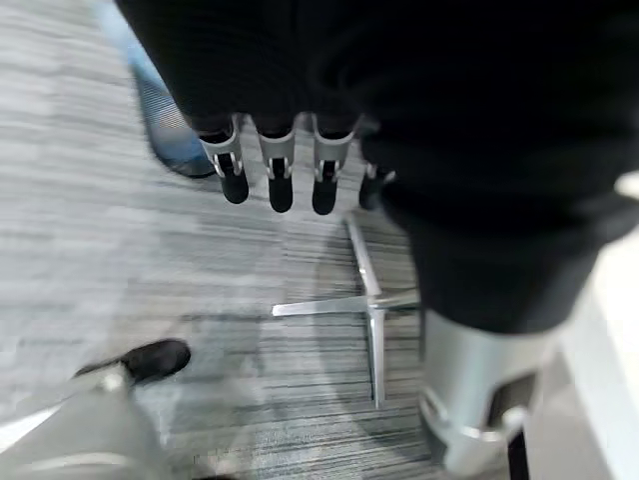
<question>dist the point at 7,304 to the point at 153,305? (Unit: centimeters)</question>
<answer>Straight line: 20.1 centimeters.</answer>
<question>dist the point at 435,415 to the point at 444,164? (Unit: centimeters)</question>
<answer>Straight line: 8.0 centimeters.</answer>
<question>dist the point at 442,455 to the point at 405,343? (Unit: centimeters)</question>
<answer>Straight line: 67.8 centimeters.</answer>
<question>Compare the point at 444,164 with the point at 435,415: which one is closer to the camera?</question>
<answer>The point at 444,164 is nearer the lens.</answer>
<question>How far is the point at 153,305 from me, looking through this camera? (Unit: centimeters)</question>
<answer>Around 55.6 centimeters.</answer>
